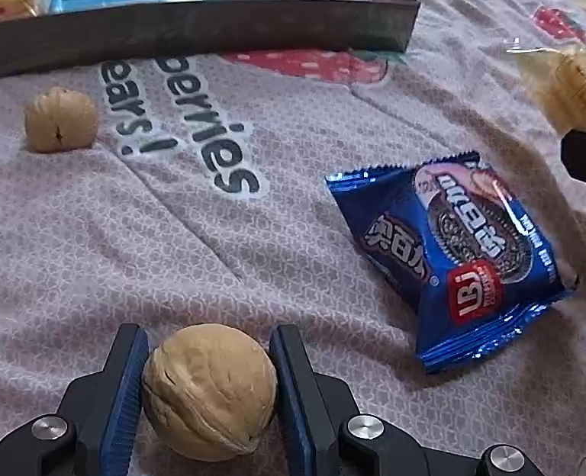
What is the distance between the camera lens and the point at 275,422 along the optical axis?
12.0 cm

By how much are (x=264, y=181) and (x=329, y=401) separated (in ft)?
0.346

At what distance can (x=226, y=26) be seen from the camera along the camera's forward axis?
0.234 meters

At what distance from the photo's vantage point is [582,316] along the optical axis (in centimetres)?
16.2

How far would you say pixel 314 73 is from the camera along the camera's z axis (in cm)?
23.9

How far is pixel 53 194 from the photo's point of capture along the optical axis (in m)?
0.164

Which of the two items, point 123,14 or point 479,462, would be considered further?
point 123,14

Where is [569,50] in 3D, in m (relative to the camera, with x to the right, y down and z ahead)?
(0.122, -0.076, 0.165)

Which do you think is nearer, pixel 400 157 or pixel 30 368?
pixel 30 368

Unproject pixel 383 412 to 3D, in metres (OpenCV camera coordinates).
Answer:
(0.028, 0.050, 0.129)

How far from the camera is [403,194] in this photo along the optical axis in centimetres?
15.6

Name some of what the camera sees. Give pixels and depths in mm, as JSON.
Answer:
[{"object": "walnut", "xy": [210, 392], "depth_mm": 97}, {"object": "tray", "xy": [159, 33], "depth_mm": 227}]

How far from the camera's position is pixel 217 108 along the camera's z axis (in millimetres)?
212

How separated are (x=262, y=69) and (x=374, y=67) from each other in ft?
0.209

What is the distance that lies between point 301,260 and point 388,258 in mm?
30

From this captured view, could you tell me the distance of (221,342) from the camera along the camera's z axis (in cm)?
10.6

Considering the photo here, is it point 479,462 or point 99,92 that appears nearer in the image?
point 479,462

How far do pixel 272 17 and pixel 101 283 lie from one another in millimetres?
172
